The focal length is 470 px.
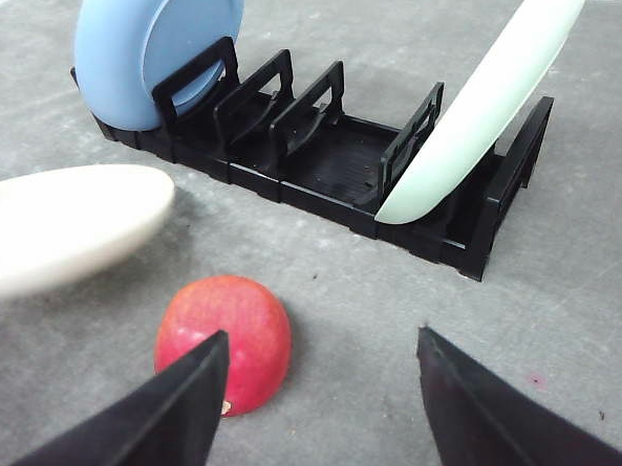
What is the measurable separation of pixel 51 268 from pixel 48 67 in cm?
45.0

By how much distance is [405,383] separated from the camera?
0.952ft

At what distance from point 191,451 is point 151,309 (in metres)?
0.27

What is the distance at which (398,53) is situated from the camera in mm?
550

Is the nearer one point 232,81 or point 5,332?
point 5,332

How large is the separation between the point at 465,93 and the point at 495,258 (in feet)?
0.53

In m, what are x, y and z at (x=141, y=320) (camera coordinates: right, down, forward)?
(-0.121, 0.063, 0.344)

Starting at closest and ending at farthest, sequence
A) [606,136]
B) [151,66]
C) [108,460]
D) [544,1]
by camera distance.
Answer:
[108,460], [544,1], [151,66], [606,136]

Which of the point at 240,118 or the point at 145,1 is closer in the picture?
the point at 145,1

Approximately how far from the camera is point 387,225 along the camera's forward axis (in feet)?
1.15

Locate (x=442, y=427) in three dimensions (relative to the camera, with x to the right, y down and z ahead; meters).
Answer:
(0.029, 0.043, 0.103)

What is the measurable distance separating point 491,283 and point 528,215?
7.5 centimetres

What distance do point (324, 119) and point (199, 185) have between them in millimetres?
130

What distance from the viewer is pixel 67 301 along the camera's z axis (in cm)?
36.4

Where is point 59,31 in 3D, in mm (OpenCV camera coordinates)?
(-363, -291, 695)

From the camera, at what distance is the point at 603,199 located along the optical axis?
367mm

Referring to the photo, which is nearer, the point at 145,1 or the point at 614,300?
the point at 614,300

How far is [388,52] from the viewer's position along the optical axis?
555mm

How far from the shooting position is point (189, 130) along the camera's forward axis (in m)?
0.46

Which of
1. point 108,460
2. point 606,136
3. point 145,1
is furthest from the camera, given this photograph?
point 606,136

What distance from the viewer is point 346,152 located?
0.43 m

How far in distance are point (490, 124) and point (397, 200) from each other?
2.53 inches

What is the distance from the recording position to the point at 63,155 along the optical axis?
49.0 cm
